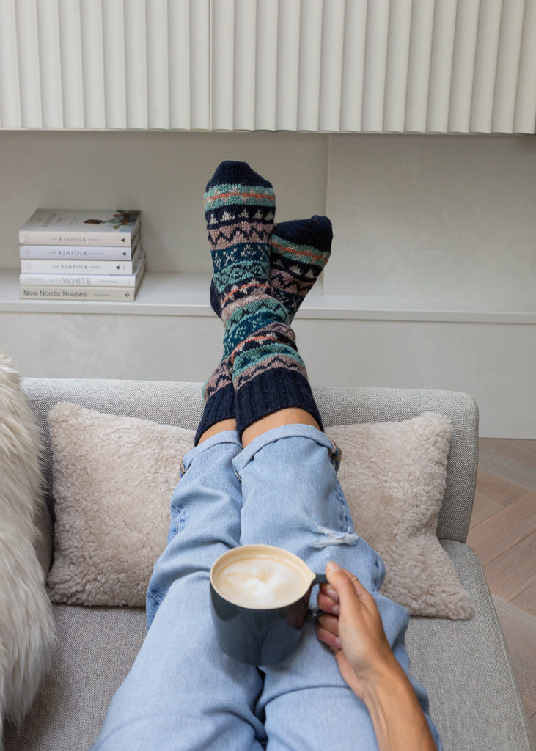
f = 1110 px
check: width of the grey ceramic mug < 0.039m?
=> no
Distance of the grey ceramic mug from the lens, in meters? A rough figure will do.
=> 0.98m
